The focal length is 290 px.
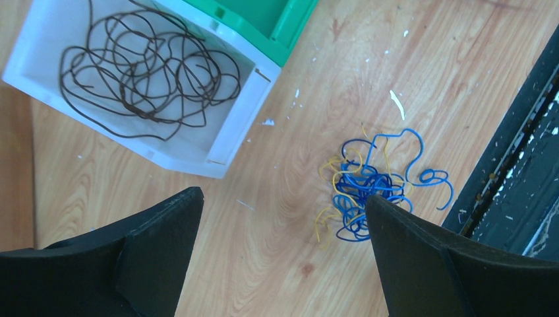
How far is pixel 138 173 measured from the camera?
30.8 cm

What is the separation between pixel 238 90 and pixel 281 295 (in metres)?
0.237

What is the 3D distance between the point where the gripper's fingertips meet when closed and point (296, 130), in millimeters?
162

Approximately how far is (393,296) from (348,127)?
215 mm

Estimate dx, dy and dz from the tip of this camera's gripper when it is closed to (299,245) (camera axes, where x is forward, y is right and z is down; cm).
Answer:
(17.4, 1.8, 7.7)

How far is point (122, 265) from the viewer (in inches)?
3.08

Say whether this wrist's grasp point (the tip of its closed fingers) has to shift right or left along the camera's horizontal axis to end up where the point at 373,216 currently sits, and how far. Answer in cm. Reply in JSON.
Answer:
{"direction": "right", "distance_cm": 4.3}

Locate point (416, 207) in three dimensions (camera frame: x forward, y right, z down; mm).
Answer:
(318, 148, 52)

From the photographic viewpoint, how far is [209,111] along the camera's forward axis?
293mm

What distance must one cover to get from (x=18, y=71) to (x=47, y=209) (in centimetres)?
16.8

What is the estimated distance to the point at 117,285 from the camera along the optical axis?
76mm

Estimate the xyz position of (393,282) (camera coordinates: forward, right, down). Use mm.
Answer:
(110, 42, 47)

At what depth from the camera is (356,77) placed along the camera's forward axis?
29.5 cm

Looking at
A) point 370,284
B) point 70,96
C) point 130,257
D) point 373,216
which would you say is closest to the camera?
point 130,257

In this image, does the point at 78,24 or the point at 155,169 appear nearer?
the point at 78,24

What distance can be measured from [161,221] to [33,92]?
0.204m

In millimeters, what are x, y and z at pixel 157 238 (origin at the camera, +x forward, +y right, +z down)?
(99, -44, 27)

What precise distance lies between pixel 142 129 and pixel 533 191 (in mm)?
415

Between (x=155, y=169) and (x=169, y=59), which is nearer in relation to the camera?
(x=169, y=59)

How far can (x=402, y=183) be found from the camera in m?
0.313

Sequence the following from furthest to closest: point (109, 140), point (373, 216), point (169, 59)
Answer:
point (109, 140)
point (169, 59)
point (373, 216)

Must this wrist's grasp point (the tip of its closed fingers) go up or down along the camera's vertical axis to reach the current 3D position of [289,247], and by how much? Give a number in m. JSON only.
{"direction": "down", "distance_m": 0.080}

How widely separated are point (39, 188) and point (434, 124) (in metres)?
0.436

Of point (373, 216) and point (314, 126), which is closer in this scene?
point (373, 216)

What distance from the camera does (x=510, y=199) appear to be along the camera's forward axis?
1.044ft

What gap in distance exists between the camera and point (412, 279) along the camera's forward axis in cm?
9.4

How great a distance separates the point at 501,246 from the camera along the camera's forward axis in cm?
32.6
